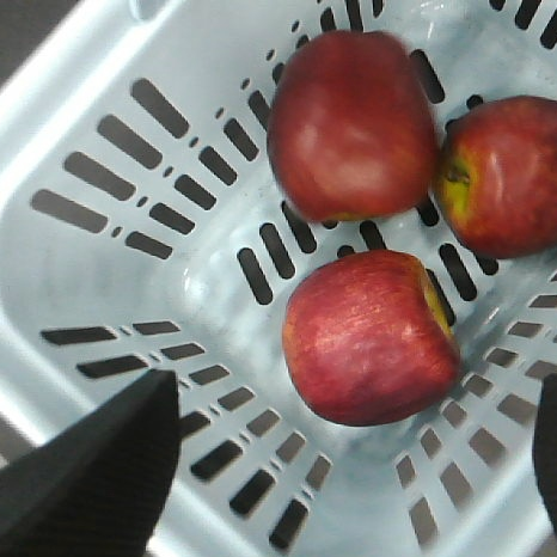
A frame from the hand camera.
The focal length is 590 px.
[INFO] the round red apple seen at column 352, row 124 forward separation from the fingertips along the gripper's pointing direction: 5.4 in.
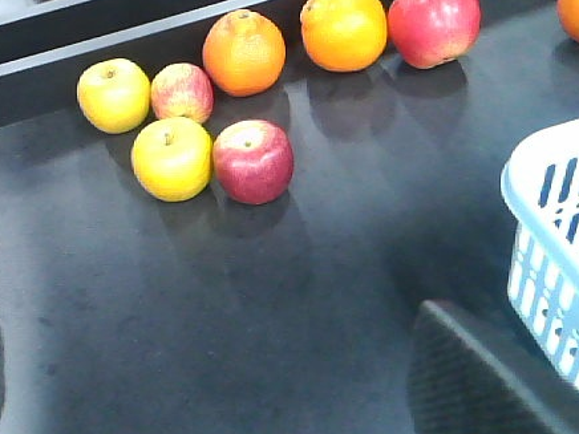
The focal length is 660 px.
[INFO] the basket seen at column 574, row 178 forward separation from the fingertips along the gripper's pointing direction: 12.9 in.
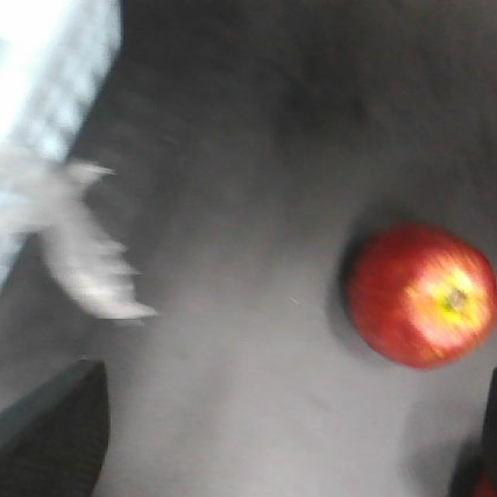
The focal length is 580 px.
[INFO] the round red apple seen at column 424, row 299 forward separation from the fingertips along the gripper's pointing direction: 6.1 in.
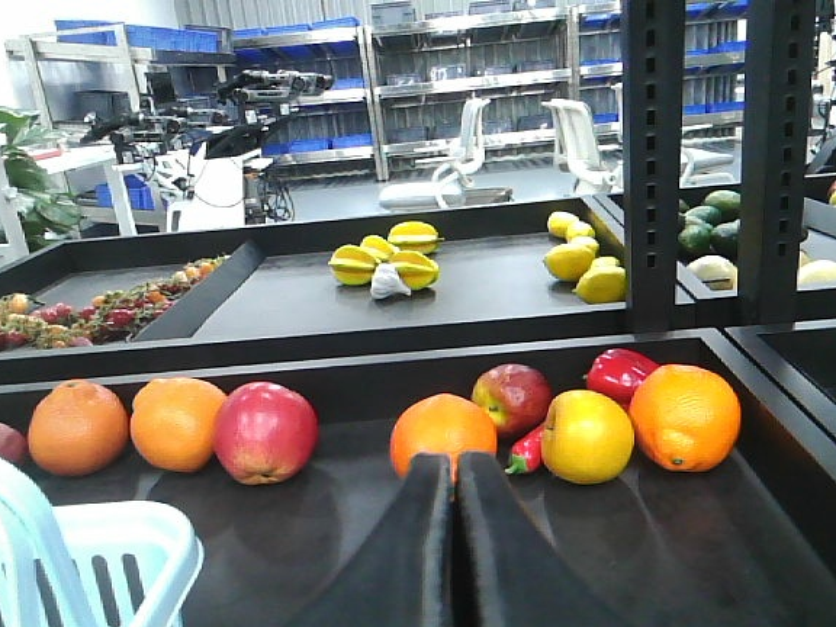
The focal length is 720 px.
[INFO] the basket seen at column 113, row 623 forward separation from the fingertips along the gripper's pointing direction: 8.4 in.
